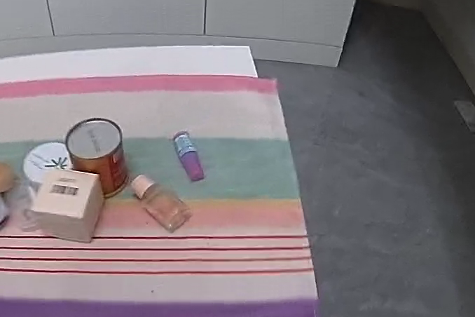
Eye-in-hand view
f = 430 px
### After spinning the image half a turn, is the beige carton located at [64, 203] on the left-hand side?
no

### To tow the brown tin located at [98, 155] toward the nearer side edge of the picture, do you pull it right?
no

